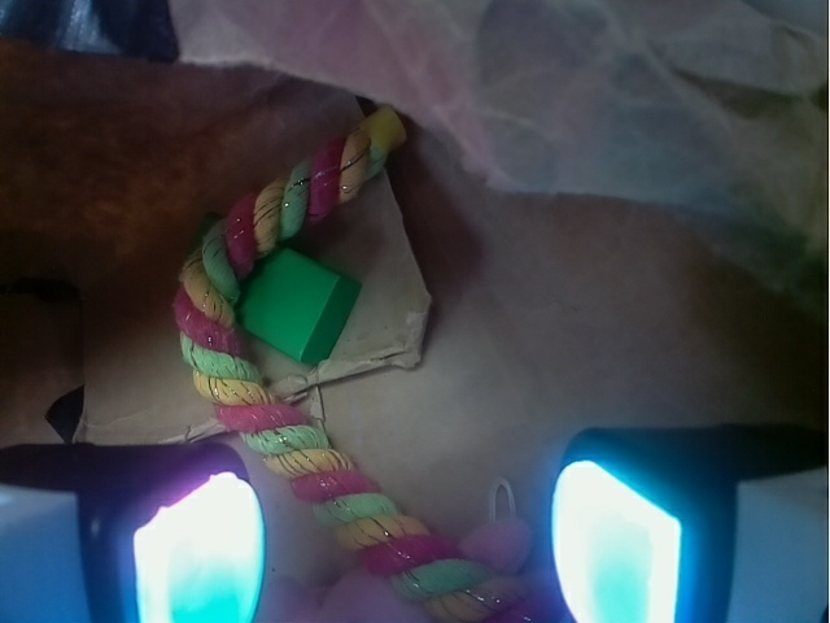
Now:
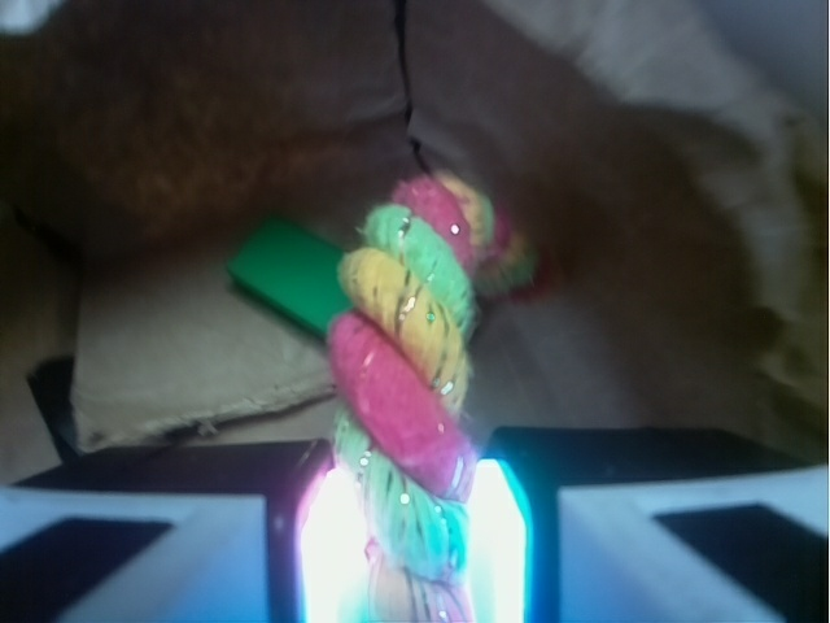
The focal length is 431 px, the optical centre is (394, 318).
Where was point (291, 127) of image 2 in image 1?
[200, 113]
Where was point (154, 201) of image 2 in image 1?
[110, 224]
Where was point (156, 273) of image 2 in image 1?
[128, 296]
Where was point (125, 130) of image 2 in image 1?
[43, 172]
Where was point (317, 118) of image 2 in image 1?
[220, 95]
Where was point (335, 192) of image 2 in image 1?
[273, 169]
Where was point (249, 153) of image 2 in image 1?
[175, 151]
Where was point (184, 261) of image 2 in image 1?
[150, 278]
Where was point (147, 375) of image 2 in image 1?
[137, 399]
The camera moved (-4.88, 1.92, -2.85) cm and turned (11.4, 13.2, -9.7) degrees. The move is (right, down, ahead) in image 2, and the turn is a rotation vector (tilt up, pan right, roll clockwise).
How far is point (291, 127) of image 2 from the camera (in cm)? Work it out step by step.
In image 1: (200, 113)
Lens distortion: small
Without the rotation = (200, 113) rotated by (-11.4, -13.2, 9.7) degrees = (122, 153)
Parallax in x = 122 - 291 = -169 px
Pixels from centre = 122 - 394 = -272 px
Depth = (focal length * move right - pixels from centre * move ahead) / parallax = (431 * (-4.88) - (-272) * (-2.85)) / (-169) = (-2103.28 - 775.2) / (-169) = -2878.48 / (-169) = 17.0 cm
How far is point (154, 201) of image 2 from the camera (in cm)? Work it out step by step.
In image 1: (110, 224)
Lens distortion: too large to triangulate
Depth by eye: about 17.7 cm
